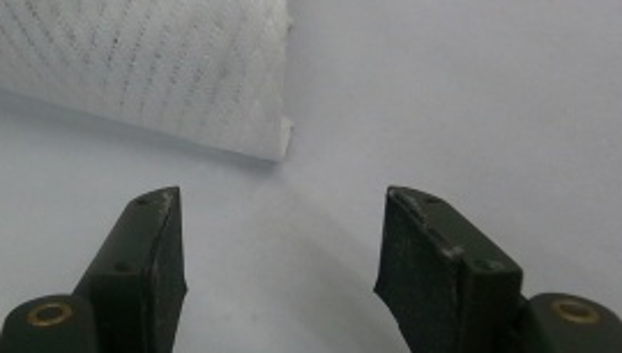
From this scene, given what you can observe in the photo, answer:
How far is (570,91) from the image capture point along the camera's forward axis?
163mm

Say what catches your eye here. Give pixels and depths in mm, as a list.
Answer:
- cloth [79,28]: 131 mm

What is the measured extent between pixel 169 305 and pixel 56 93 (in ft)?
0.308

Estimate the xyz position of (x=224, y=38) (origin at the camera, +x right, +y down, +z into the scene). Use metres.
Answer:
(-0.023, -0.036, 0.130)

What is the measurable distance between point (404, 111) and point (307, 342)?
77mm

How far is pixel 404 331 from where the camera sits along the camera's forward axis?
0.093 m

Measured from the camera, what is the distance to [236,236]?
14.4 centimetres

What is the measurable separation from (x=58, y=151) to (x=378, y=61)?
0.112 meters

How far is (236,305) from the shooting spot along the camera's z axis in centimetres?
13.4

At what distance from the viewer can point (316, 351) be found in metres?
0.127

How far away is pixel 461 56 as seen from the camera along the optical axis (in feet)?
0.563

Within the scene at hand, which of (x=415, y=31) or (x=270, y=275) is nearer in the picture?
(x=270, y=275)

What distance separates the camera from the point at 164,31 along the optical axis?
130mm

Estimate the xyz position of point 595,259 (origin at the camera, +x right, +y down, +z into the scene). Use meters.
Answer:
(0.073, 0.022, 0.136)

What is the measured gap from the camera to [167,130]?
151 mm

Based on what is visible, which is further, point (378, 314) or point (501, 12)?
point (501, 12)

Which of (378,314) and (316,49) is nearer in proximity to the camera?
(378,314)

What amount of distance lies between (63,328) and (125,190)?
3.75 inches
